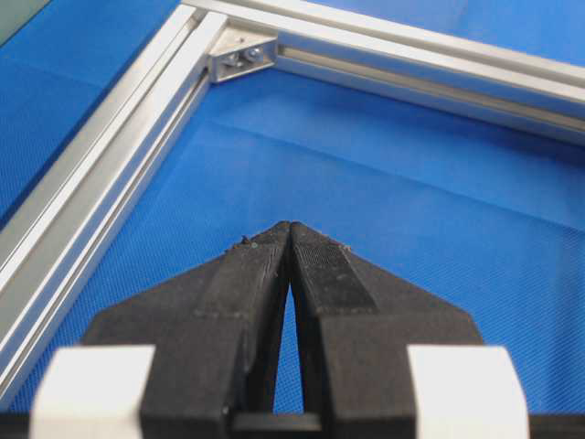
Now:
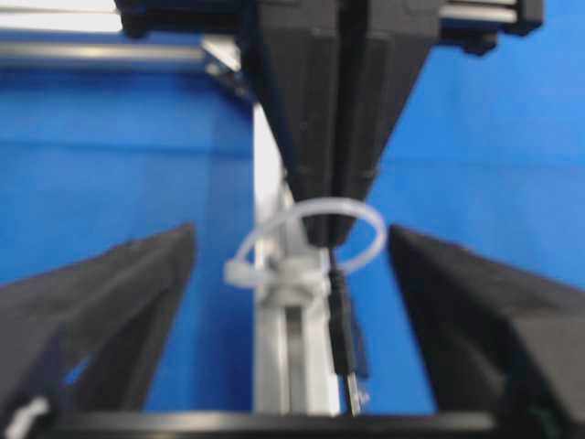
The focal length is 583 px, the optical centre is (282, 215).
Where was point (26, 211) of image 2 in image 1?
[406, 254]
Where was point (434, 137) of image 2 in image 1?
out of view
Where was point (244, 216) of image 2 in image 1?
out of view
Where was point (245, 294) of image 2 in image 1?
out of view
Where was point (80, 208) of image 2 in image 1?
[460, 266]
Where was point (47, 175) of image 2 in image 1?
[424, 220]
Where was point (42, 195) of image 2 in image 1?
[420, 241]
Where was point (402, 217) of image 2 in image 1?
out of view
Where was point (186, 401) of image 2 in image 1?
out of view
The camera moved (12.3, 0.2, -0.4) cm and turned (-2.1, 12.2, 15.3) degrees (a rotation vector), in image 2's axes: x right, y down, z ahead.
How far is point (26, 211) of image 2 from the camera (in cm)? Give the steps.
In image 1: (406, 254)
Lens distortion: small
Without the rotation = (406, 254) rotated by (2.1, -12.2, -15.3) degrees = (284, 215)
Disparity in x = 284 - 26 = 258 px
Pixels from centre = 284 - 282 = 2 px
Depth = (focal length * move right - pixels from centre * move ahead) / disparity = (583 * 12.3 - 2 * (-0.4)) / 258 = (7170.9 - (-0.8)) / 258 = 7171.7 / 258 = 27.8 cm
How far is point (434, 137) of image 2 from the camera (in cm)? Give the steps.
In image 1: out of view, so can't triangulate
Estimated depth ≈ 32.4 cm
